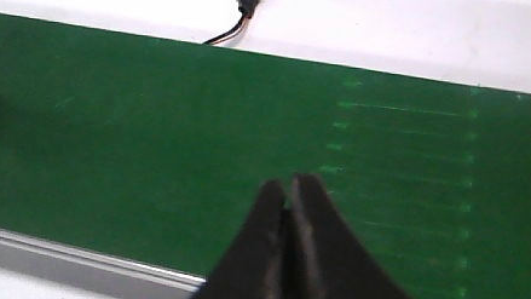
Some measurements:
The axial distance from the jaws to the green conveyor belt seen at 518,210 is 6.4 in.
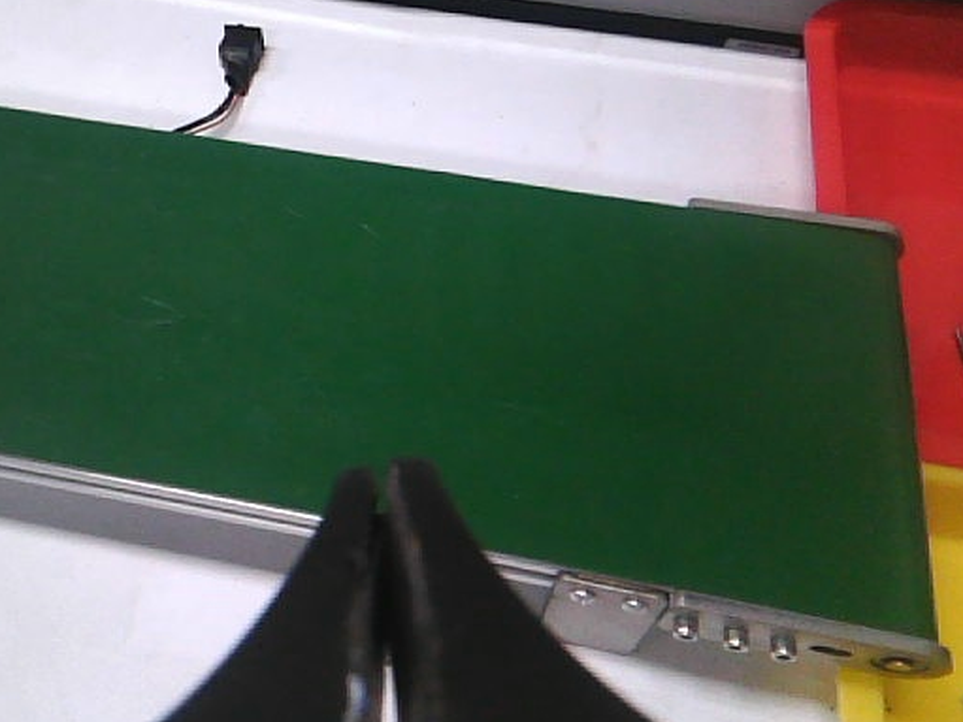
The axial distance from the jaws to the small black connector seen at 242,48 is 16.1 in.
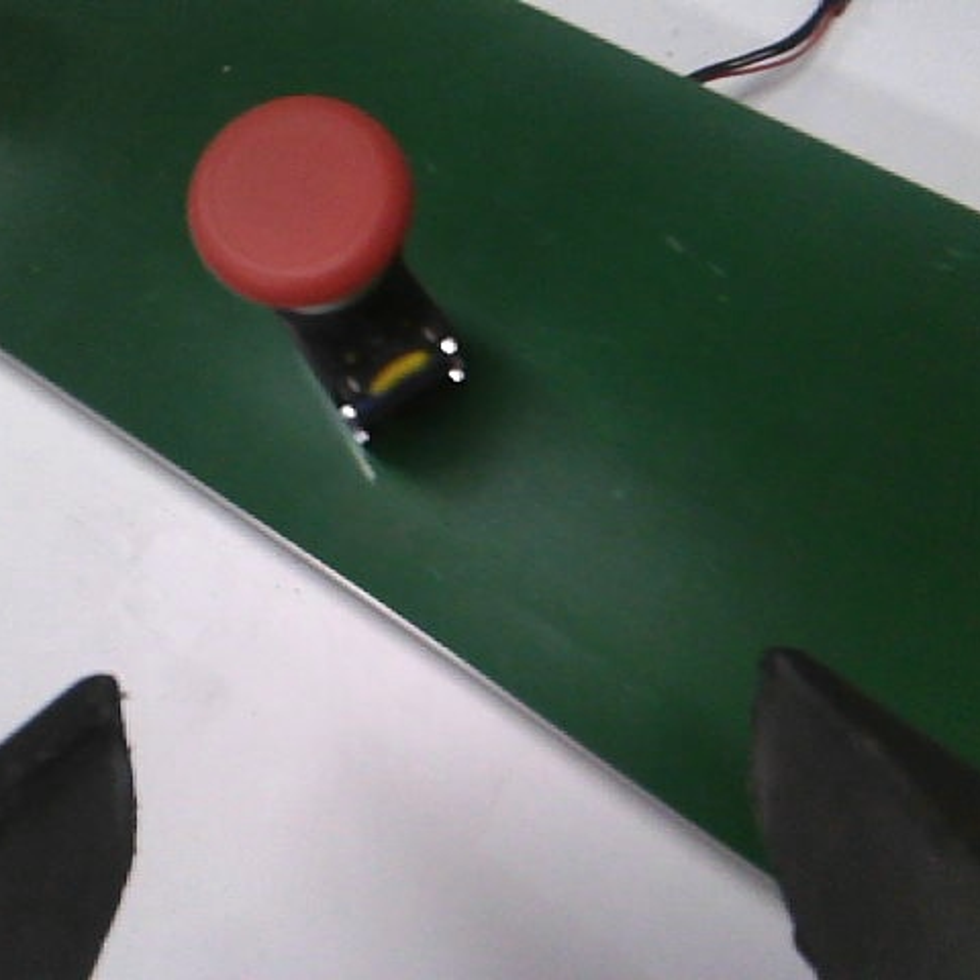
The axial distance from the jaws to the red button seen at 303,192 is 3.1 in.
